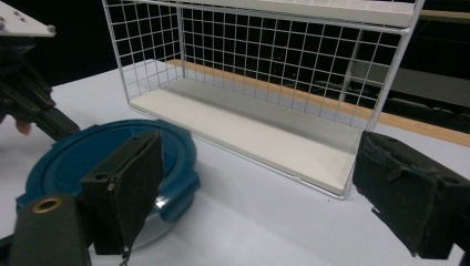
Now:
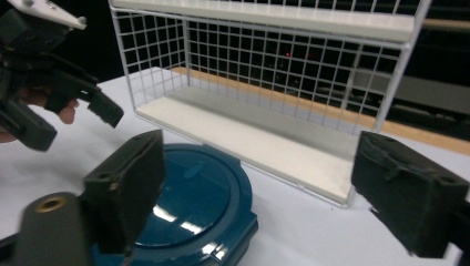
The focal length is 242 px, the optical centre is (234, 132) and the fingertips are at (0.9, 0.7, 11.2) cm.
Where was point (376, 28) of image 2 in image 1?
[375, 12]
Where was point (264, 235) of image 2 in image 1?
[255, 224]
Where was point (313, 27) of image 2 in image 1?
[310, 13]
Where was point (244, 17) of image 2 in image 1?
[239, 3]
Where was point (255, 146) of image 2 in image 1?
[250, 138]
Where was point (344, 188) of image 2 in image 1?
[340, 180]
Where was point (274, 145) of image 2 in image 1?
[269, 137]
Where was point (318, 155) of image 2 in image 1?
[314, 147]
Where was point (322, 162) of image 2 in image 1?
[318, 153]
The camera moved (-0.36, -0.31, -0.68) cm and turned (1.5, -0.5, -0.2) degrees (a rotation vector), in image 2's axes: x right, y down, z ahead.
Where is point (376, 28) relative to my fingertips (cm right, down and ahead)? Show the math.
In image 1: (375, 12)
Lens distortion: small
Without the rotation = (375, 12) rotated by (-1.5, 0.5, 0.2) degrees = (376, 20)
Disparity in y = 20 - 28 = -8 px, too small to triangulate
Depth ~ 18.7 cm
Right of the camera ~ 11.1 cm
Down from the camera ~ -8.2 cm
From the fingertips = (right, down, depth) - fingertips = (11.1, -8.2, 18.7) - (0.9, 0.7, 11.2) = (10.2, -8.9, 7.5) cm
Between the fingers? no
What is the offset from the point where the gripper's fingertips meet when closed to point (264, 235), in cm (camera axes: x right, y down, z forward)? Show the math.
In image 1: (255, 224)
Lens distortion: small
Without the rotation = (255, 224) rotated by (-1.5, 0.5, 0.2) degrees = (257, 231)
Disparity in x = 257 - 264 = -7 px, too small to triangulate
Depth ~ 25.5 cm
Right of the camera = (x - centre x) * depth / focal length = (264 - 234) * 25.5 / 242 = 3.2 cm
Down from the camera = (y - centre y) * depth / focal length = (235 - 132) * 25.5 / 242 = 10.9 cm
From the fingertips = (right, down, depth) - fingertips = (3.2, 10.9, 25.5) - (0.9, 0.7, 11.2) = (2.3, 10.2, 14.3) cm
Between the fingers? no
